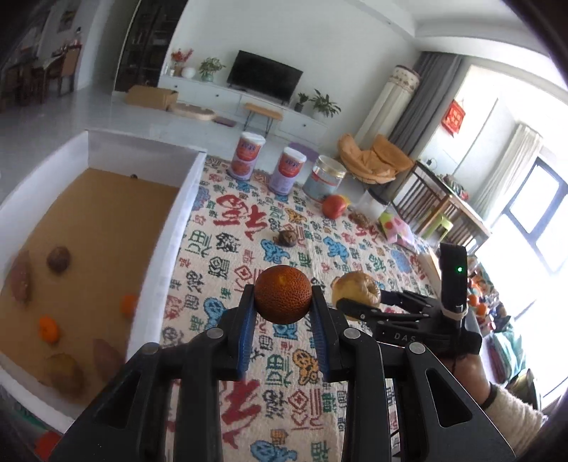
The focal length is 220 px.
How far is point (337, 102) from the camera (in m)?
2.479
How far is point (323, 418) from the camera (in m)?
0.223
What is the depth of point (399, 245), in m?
0.683
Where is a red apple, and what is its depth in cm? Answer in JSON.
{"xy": [334, 206], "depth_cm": 57.3}
